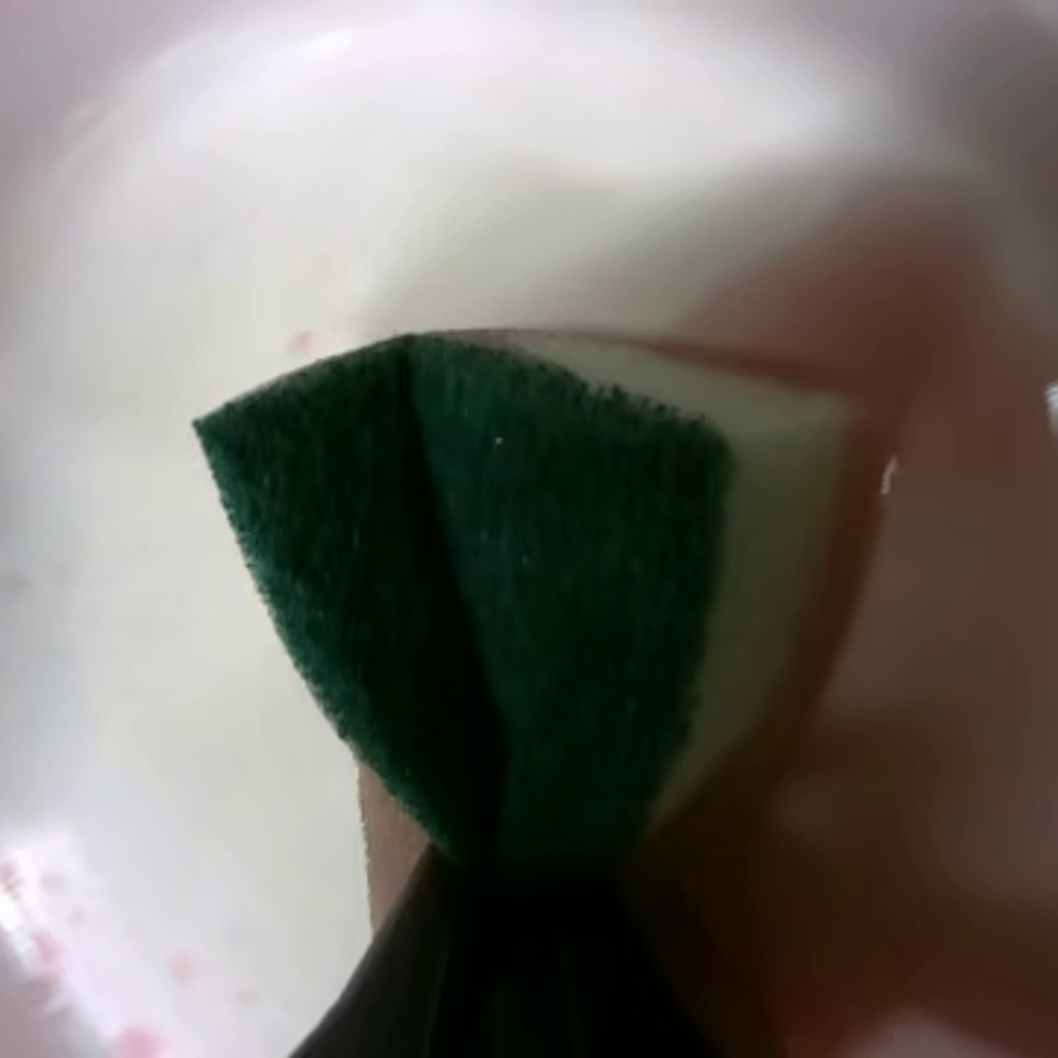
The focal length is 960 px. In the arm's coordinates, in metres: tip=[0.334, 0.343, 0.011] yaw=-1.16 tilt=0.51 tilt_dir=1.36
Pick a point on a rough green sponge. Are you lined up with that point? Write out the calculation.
Rough green sponge: pixel (430, 592)
Going straight down, the gripper lands at: (564, 812)
Error right in the image ≈ 0.001 m
Error up in the image ≈ 0.031 m
Image right, in the arm's axes = (cos(yaw), sin(yaw)) = (cos(-1.16), sin(-1.16)) = (0.399, -0.917)
Image up, in the arm's axes = (-sin(yaw), cos(yaw)) = (0.917, 0.399)
Move = error right × image right + error up × image up = 0.001 × (0.399, -0.917) + 0.031 × (0.917, 0.399) = (0.029, 0.011) m
Target = tip + move = (0.334, 0.343) + (0.029, 0.011) = (0.363, 0.354) m
Distance to move = √(0.029² + 0.011²) = 0.031 m
Lined up (within 0.02 m)? 0.031 ≥ 0.02, so no
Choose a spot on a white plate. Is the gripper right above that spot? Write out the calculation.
White plate: pixel (168, 192)
Going straight down, the gripper lands at: (564, 812)
Error right in the image ≈ -0.053 m
Error up in the image ≈ 0.072 m
Image right, in the arm's axes = (cos(yaw), sin(yaw)) = (cos(-1.16), sin(-1.16)) = (0.399, -0.917)
Image up, in the arm's axes = (-sin(yaw), cos(yaw)) = (0.917, 0.399)
Move = error right × image right + error up × image up = -0.053 × (0.399, -0.917) + 0.072 × (0.917, 0.399) = (0.045, 0.077) m
Target = tip + move = (0.334, 0.343) + (0.045, 0.077) = (0.379, 0.420) m
Distance to move = √(0.045² + 0.077²) = 0.089 m
Lined up (within 0.02 m)? 0.089 ≥ 0.02, so no
